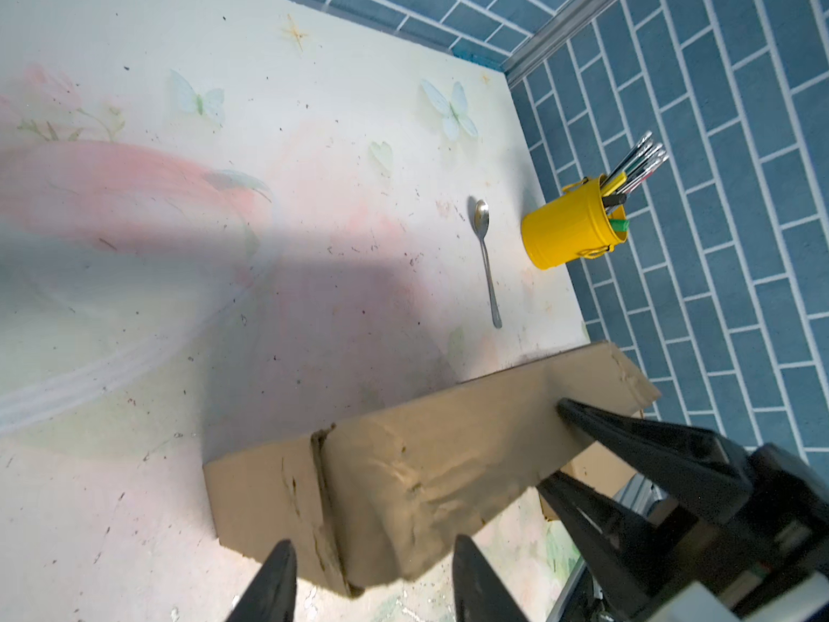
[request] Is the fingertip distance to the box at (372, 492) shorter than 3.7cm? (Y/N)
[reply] Y.
